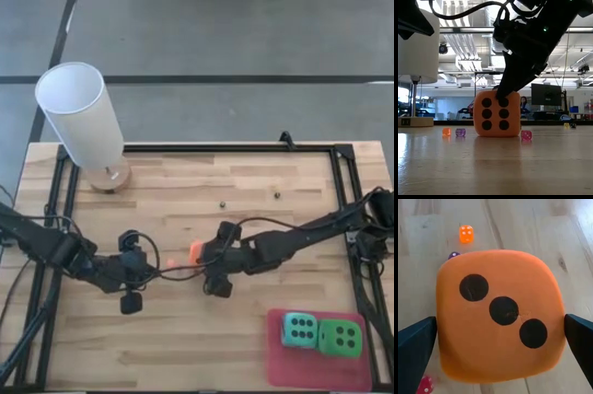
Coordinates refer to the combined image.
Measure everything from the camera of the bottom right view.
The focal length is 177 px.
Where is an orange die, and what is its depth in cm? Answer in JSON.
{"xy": [500, 312], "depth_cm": 10.1}
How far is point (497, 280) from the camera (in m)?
0.104
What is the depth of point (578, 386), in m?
0.178
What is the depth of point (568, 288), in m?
0.206
